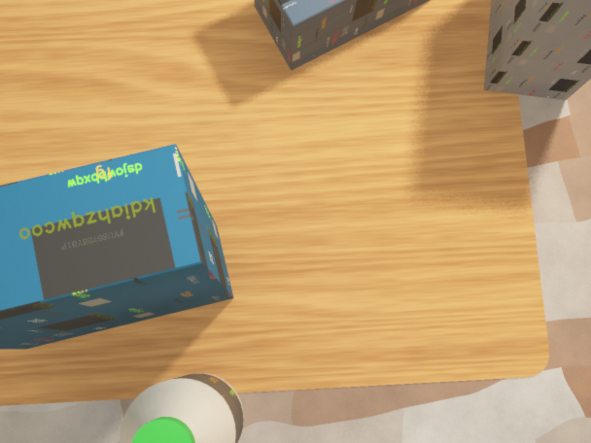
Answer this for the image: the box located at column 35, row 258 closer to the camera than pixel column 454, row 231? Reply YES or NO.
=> YES.
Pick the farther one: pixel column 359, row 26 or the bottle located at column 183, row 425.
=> I think pixel column 359, row 26.
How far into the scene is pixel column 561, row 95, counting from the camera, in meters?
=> The camera is 0.549 metres from pixel column 561, row 95.
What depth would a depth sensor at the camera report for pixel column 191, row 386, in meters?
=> About 0.394 metres from the camera.
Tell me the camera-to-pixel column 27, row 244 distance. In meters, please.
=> I'd say 0.310 metres.
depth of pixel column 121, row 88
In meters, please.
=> That's 0.551 metres.
